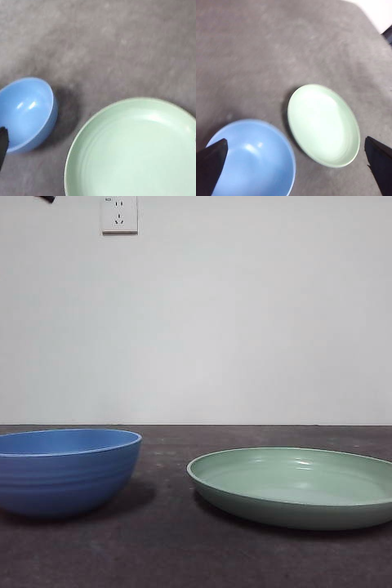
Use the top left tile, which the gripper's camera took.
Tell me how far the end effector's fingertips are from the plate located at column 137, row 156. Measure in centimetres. approx. 25.5 centimetres
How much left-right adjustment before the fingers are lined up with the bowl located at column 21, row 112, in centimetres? 15.0 centimetres to the left
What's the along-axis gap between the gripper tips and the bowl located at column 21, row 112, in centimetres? approx. 31.4 centimetres
